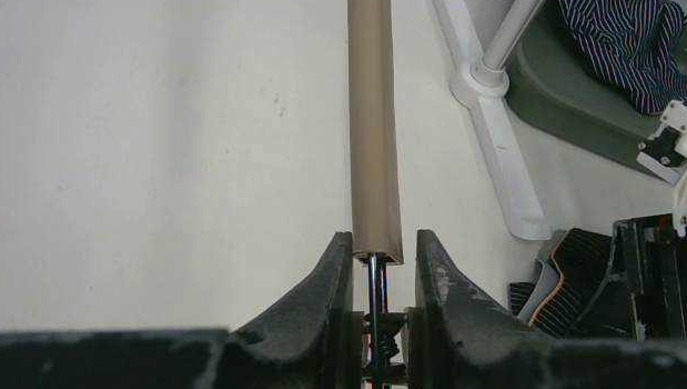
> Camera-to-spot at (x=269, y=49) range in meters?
Its depth is about 0.475 m.
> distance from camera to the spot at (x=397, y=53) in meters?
About 0.513 m.
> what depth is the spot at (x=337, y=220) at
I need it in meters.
About 0.398 m from the camera.
